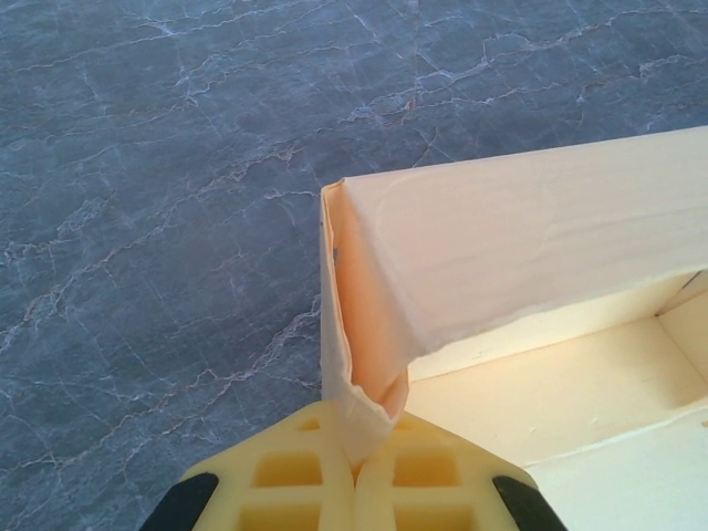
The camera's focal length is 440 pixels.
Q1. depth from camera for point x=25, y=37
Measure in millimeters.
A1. 205 millimeters.

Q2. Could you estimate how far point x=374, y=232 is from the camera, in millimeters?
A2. 71 millimeters.

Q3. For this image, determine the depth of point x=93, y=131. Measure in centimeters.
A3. 18.9 centimeters.

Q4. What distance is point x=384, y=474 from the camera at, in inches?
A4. 2.6 inches.

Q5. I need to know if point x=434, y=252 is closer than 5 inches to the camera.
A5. Yes.

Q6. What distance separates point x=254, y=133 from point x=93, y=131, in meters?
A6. 0.070 meters.

